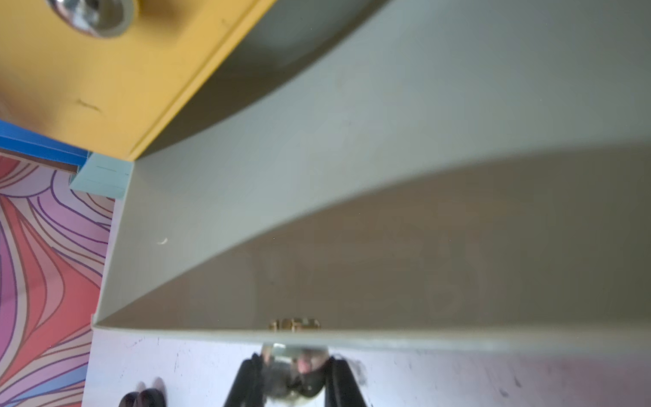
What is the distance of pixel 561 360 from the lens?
0.109 meters

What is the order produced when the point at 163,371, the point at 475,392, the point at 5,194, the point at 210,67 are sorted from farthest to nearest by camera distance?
the point at 5,194, the point at 163,371, the point at 475,392, the point at 210,67

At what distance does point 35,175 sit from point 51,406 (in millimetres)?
415

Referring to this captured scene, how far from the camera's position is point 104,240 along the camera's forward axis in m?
0.597

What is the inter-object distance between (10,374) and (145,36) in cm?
69.4

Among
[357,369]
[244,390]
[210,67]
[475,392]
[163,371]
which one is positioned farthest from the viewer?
[163,371]

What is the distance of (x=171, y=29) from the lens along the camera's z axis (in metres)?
0.086

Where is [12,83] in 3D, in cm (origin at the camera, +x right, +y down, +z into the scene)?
(-12.5, -4.5, 10.5)

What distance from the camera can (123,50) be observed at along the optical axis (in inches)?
3.68

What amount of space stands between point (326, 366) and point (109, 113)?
134 millimetres

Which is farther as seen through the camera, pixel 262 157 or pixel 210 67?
pixel 262 157

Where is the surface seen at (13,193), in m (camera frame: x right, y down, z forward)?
(-0.599, -0.018, 0.500)

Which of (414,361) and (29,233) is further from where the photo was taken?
(29,233)

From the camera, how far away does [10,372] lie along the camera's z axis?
0.448 m

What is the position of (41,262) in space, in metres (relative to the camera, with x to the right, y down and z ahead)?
(-0.554, 0.108, 0.509)

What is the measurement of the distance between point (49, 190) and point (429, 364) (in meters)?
0.745

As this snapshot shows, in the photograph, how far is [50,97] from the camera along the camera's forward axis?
112 mm

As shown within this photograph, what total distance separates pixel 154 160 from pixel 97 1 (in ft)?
0.295

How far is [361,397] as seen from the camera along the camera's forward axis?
75 mm

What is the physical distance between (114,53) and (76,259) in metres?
0.658

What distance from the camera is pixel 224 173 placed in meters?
0.136

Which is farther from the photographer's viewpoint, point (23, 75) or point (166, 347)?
point (166, 347)

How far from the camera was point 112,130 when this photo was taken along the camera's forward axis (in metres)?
0.133
